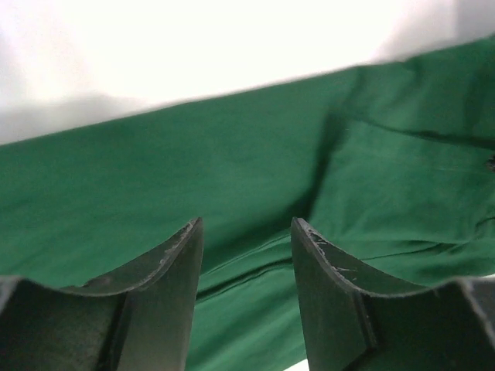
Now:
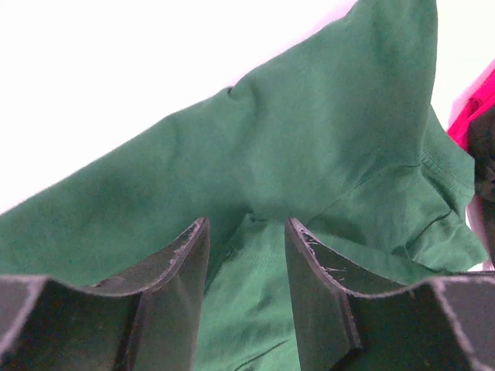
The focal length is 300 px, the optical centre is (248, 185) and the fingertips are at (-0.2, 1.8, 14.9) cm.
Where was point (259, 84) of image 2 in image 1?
[423, 64]
